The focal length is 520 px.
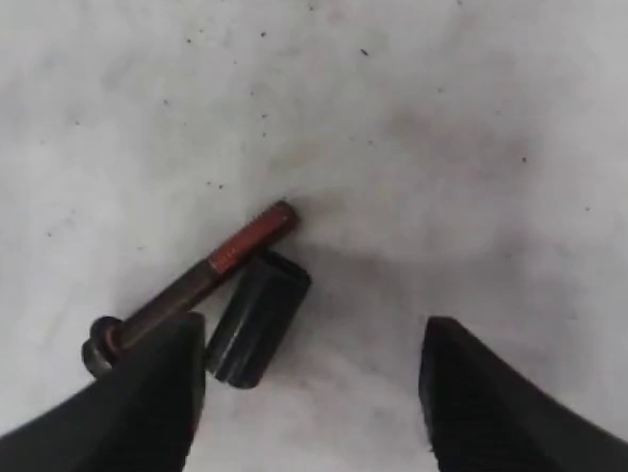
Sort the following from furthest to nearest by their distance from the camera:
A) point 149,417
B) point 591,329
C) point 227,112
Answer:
point 227,112 > point 591,329 > point 149,417

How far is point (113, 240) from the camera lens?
16.7 cm

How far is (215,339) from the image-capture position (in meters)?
0.14

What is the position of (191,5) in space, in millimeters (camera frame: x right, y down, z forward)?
(-38, -70, 158)

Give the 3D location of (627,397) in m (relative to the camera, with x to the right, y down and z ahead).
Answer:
(0.073, 0.038, 0.127)

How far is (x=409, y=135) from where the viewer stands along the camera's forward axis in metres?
0.14

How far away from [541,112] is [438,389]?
72 millimetres

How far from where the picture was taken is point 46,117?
174 millimetres

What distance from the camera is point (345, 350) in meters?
0.15

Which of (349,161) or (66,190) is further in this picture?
(66,190)

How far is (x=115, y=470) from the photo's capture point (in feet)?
0.30

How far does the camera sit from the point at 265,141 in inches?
5.97

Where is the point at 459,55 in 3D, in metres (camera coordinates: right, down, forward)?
(0.038, -0.047, 0.136)

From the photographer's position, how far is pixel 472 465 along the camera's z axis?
0.11 m

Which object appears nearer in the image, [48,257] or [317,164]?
[317,164]

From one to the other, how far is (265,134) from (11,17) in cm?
10.4

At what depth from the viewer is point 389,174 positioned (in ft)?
0.47

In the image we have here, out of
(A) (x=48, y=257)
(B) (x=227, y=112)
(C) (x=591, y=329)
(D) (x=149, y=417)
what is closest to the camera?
(D) (x=149, y=417)

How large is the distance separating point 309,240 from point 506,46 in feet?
0.24

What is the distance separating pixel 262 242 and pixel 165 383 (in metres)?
0.04

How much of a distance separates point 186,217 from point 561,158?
0.10m

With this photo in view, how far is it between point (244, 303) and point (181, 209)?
0.129ft

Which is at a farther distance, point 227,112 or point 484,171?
point 227,112
